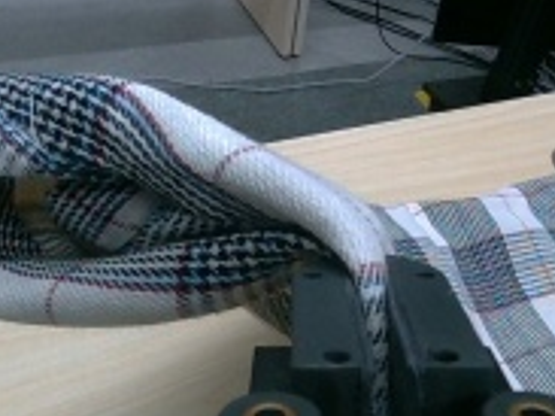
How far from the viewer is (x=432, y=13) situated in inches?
84.35

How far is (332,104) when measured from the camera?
5.651 feet

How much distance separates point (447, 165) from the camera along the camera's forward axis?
0.45 m

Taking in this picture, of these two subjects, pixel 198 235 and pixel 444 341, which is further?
pixel 198 235

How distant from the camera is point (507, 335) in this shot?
0.32 metres

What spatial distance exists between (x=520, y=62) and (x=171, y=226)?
64.07 inches

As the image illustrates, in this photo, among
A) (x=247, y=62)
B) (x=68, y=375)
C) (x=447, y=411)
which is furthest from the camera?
(x=247, y=62)

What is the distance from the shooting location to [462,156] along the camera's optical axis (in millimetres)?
454

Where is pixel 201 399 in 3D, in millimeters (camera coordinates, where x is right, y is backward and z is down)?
(-34, -294, 87)

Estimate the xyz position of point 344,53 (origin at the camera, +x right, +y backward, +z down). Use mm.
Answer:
(194, -1923, -440)

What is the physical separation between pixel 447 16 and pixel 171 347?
4.986 feet

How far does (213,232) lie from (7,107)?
0.147 feet

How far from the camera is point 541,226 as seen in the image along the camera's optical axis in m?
0.36

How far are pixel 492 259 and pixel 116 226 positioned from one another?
24.8cm

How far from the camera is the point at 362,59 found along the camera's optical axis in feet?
6.25

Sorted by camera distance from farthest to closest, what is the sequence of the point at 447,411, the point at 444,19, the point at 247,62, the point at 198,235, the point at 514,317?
the point at 247,62, the point at 444,19, the point at 514,317, the point at 198,235, the point at 447,411

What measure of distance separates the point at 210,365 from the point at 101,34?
5.628 feet

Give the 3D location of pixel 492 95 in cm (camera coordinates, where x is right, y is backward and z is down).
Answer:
(55.7, -170.1, -28.8)

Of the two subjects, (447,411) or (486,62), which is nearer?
(447,411)

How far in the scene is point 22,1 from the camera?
6.430ft

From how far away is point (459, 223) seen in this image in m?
0.34

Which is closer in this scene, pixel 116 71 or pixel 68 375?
pixel 68 375

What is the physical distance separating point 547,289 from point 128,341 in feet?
0.72
